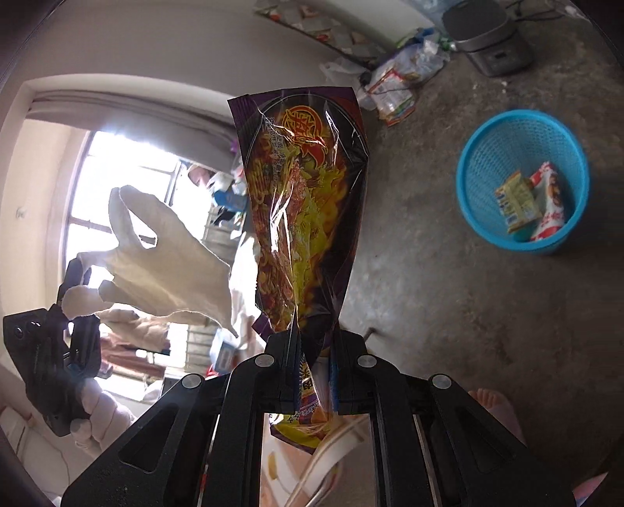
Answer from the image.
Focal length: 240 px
<question>Depth of the surface at [423, 238] from the viewer? Use mm. Return JSON.</question>
<answer>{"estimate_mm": 665}</answer>
<question>Quick one: depth of the yellow packet at [517, 203]? Use mm. Return JSON.</question>
<answer>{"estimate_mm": 335}</answer>
<question>How far does the snack bag at [308, 211] lie from the point of view of this shot? Use mm. Return JSON.</question>
<answer>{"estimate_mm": 91}</answer>
<question>So how far away from us is the surface at [160, 358] in this picture? Use mm. Return JSON.</question>
<answer>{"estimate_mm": 2231}</answer>
<question>Estimate the distance from the camera to the surface at [321, 162]. Use mm. Return JSON.</question>
<answer>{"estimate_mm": 90}</answer>
<question>Tell me how far into the scene the surface at [172, 330] sits, measured from the camera. Use mm. Return JSON.</question>
<answer>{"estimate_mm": 2280}</answer>
<question>Give me the range from the camera to the surface at [312, 54]. Use mm. Return JSON.</question>
<answer>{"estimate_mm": 1000}</answer>
<question>distance from camera to the surface at [363, 381]? Use mm. Return JSON.</question>
<answer>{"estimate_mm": 73}</answer>
